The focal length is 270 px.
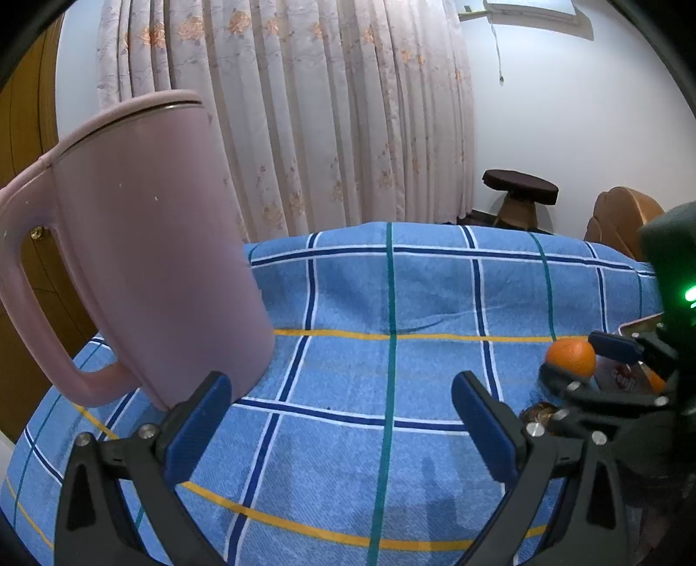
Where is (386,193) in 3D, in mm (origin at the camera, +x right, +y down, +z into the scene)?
(218, -492, 1172)

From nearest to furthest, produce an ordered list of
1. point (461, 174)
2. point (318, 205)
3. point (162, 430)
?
point (162, 430), point (318, 205), point (461, 174)

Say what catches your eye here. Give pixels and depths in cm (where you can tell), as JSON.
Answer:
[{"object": "pink jug", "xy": [144, 244], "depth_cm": 11.0}, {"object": "checked cloth", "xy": [370, 304], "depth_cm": 23.2}, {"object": "orange", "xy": [571, 358]}]

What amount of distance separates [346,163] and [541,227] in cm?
195.8

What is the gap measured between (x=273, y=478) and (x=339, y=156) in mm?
1114

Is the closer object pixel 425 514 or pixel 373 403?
pixel 425 514

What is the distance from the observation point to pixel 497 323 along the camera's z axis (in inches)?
7.99

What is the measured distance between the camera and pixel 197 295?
0.472 feet

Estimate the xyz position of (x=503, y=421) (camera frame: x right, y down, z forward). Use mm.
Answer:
(53, 40, 68)

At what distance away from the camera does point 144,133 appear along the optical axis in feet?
0.276

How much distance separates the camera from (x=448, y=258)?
221 mm

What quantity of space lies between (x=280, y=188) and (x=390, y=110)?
2.350ft

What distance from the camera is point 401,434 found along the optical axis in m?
0.149

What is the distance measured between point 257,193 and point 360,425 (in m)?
0.806

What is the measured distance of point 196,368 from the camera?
157 millimetres

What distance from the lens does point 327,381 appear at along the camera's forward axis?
0.630ft

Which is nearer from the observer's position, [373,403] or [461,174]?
[373,403]

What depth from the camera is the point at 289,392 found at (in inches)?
7.34
